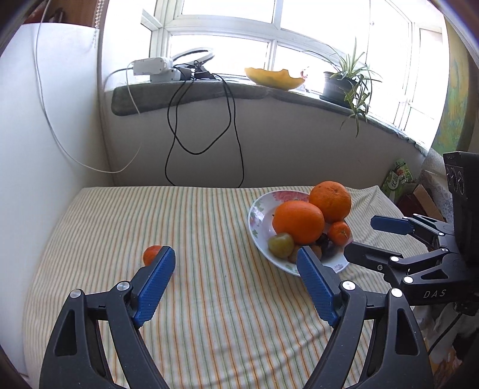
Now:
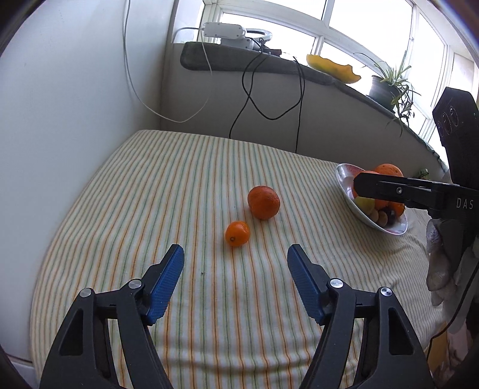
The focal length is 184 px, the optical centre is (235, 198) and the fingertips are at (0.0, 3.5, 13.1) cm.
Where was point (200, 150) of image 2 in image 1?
[123, 206]
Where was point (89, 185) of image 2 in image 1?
[44, 252]
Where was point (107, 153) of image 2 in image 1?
[56, 217]
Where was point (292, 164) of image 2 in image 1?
[210, 204]
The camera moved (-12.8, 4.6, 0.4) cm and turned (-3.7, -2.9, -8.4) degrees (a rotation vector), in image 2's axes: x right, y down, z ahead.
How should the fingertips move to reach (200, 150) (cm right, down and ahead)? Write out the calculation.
Same point in image 1: (123, 206)
Lens distortion: too large to triangulate
Depth by eye ≈ 29.0 cm
Right of the camera ≈ -5.7 cm
Down from the camera ≈ -7.9 cm
From the fingertips = (right, down, depth) − fingertips = (-5.7, -7.9, 29.0) − (0.0, 3.5, 13.1) = (-5.7, -11.4, 15.9) cm
Is that point where the fingertips would close? no
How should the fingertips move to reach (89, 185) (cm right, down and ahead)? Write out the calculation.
Same point in image 1: (44, 252)
Lens distortion: too large to triangulate
Depth by eye ≈ 18.8 cm
Right of the camera ≈ -19.6 cm
Down from the camera ≈ -1.7 cm
From the fingertips = (right, down, depth) − fingertips = (-19.6, -1.7, 18.8) − (0.0, 3.5, 13.1) = (-19.6, -5.2, 5.7) cm
Is that point where the fingertips would close? no
